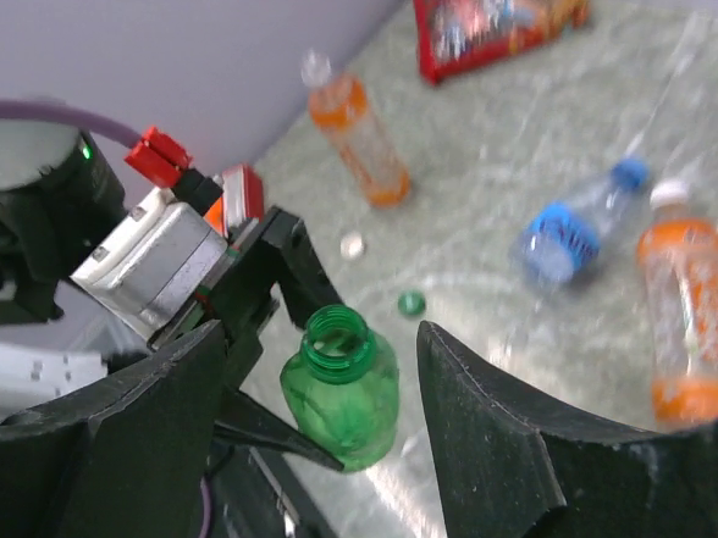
1. The gripper needs to line up with the blue label at 556,221; what side-to-side move does that take?
A) 8.1 inches left B) 8.1 inches right
B
2. What's the approach-axis offset to the orange drink bottle at 678,248 from the fingertips?
A) 12.6 inches B) 4.4 inches C) 2.6 inches D) 7.4 inches
D
3. What forward distance along the gripper's axis separates the fingertips from the blue label at 556,221?
A) 2.1 inches B) 3.4 inches C) 5.7 inches D) 9.5 inches
D
4. How far does the orange drink bottle at 678,248 sit to either side of the jaws?
A) 11.3 inches left B) 11.3 inches right
B
